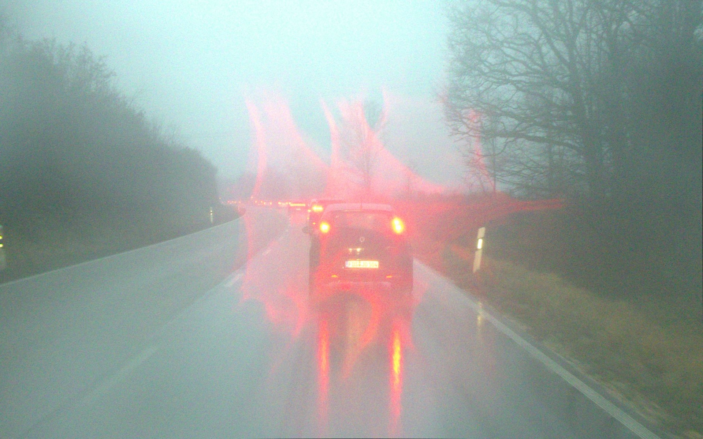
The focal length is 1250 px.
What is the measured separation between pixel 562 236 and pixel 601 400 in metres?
38.0

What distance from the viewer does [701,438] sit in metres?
8.18

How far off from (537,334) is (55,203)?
3381cm

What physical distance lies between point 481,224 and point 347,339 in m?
6.48

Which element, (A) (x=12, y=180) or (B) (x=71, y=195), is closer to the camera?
(A) (x=12, y=180)

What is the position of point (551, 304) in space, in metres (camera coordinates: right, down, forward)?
(2.86, 1.26, 17.75)

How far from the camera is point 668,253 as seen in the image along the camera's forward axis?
1793 inches

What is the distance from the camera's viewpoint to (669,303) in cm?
4347

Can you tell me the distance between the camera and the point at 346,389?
1892 centimetres

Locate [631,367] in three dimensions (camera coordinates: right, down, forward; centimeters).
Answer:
(247, 133, 1099)

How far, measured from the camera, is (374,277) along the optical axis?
18.9 metres

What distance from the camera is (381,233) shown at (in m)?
18.9

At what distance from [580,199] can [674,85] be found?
10899 millimetres

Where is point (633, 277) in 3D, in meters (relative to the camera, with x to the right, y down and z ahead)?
(10.65, 2.33, 47.03)

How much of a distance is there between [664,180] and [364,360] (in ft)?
124

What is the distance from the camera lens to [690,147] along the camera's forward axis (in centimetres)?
5625

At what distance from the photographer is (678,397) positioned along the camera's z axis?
9640 millimetres

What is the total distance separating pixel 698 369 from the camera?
10651 mm

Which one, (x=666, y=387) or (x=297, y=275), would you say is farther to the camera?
(x=297, y=275)

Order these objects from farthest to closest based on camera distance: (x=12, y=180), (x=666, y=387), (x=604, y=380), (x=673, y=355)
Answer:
(x=12, y=180), (x=673, y=355), (x=604, y=380), (x=666, y=387)

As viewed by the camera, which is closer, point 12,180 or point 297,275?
point 297,275

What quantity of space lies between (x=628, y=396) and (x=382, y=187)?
30.2 feet

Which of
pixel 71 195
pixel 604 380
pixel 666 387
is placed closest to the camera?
pixel 666 387
